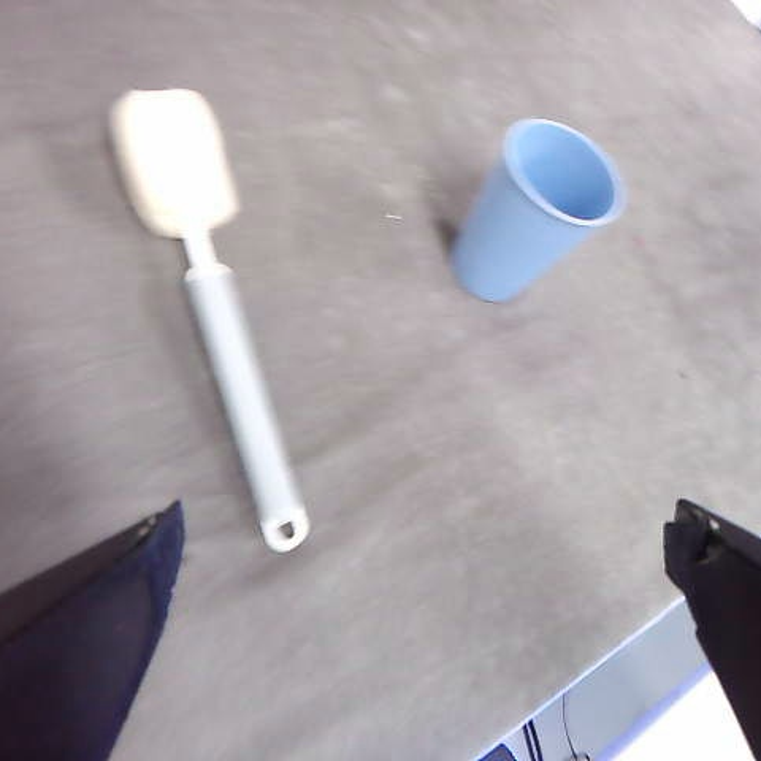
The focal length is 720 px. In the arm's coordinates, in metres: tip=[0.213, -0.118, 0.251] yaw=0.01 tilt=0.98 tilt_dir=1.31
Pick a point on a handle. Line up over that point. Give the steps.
Handle: pixel (211, 286)
Spot straight below the gripper: (229, 719)
Offset right in the picture: about -0.046 m
Offset up in the picture: about 0.213 m
Picture right, in the arm's axes = (cos(yaw), sin(yaw)) = (cos(0.01), sin(0.01)) = (1.000, 0.010)
Picture up, in the arm's axes = (-sin(yaw), cos(yaw)) = (-0.010, 1.000)
Move = offset right * picture right + offset up * picture up = -0.046 * (1.000, 0.010) + 0.213 * (-0.010, 1.000) = (-0.048, 0.213) m
New position = tip + move = (0.213, -0.118) + (-0.048, 0.213) = (0.165, 0.095) m
Distance to move = sqrt((-0.048)^2 + 0.213^2) = 0.218 m
Lined up to begin with (within 0.02 m)? 0.218 >= 0.02, so no
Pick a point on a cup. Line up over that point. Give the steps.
Cup: pixel (555, 189)
Spot straight below the gripper: (229, 719)
Offset right in the picture: about 0.154 m
Offset up in the picture: about 0.315 m
Picture right, in the arm's axes = (cos(yaw), sin(yaw)) = (cos(0.01), sin(0.01)) = (1.000, 0.010)
Picture up, in the arm's axes = (-sin(yaw), cos(yaw)) = (-0.010, 1.000)
Move = offset right * picture right + offset up * picture up = 0.154 * (1.000, 0.010) + 0.315 * (-0.010, 1.000) = (0.151, 0.317) m
New position = tip + move = (0.213, -0.118) + (0.151, 0.317) = (0.364, 0.199) m
Distance to move = sqrt(0.151^2 + 0.317^2) = 0.351 m
Lined up to begin with (within 0.02 m)? 0.351 >= 0.02, so no
